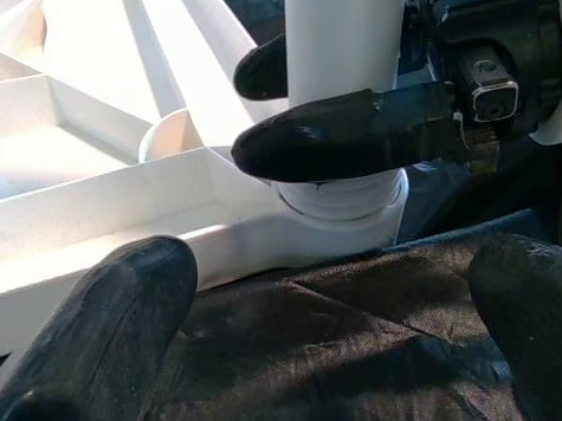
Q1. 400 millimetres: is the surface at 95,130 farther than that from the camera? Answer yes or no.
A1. no

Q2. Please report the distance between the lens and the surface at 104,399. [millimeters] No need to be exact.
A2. 65 millimetres

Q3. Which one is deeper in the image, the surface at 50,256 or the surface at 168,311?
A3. the surface at 50,256

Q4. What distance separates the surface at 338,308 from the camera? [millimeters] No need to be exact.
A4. 162 millimetres

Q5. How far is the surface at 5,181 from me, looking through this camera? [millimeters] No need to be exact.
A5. 214 millimetres

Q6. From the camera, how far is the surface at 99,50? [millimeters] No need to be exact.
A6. 298 millimetres

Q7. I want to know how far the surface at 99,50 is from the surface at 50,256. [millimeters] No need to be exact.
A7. 175 millimetres

